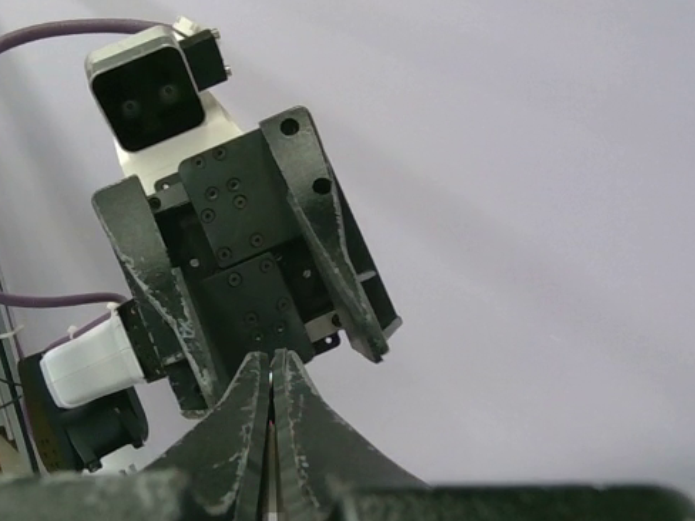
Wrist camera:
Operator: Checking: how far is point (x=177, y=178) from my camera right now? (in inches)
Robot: 10.3 inches
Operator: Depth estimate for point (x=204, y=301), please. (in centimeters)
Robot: 25.4 centimeters
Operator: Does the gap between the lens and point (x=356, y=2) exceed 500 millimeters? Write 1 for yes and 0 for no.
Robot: 1
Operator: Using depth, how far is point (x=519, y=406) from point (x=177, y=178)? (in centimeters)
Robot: 69.4 centimeters
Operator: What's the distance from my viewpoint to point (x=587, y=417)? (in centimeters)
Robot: 86.0 centimeters
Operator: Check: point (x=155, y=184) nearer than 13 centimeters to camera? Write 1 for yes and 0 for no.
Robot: 0
